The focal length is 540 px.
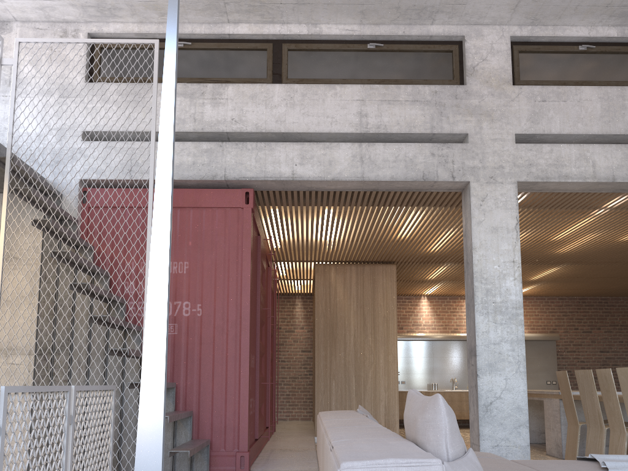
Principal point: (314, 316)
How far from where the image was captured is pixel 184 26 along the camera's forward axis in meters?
6.16

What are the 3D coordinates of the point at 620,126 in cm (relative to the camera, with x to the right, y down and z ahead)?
(346, -215, 607)

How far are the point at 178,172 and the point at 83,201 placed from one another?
1.14m

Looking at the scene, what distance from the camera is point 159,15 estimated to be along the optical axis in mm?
6044

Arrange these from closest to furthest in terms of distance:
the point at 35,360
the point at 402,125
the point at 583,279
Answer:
the point at 35,360 → the point at 402,125 → the point at 583,279

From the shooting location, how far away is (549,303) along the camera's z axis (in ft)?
45.4

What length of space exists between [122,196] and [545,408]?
641 centimetres

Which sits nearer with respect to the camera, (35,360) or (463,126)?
(35,360)

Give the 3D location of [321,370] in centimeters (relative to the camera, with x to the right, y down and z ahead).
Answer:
(14, 95, 958)

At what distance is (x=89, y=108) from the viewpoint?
602 centimetres

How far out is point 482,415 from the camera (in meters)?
5.65

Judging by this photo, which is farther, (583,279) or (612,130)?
(583,279)

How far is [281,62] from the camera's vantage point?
6.21 meters

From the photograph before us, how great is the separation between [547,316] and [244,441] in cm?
1062

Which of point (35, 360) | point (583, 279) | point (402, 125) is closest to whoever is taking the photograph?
point (35, 360)

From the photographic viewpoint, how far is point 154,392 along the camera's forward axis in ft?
6.13

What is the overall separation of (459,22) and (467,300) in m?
3.19

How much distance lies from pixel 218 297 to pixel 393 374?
4607 millimetres

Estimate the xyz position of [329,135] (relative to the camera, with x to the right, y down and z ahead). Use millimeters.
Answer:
(177, -2050, 6100)

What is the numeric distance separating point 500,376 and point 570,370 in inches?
360

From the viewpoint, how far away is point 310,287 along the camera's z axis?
12543 millimetres

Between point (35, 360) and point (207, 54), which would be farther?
point (207, 54)

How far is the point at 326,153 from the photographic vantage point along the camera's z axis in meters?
5.99
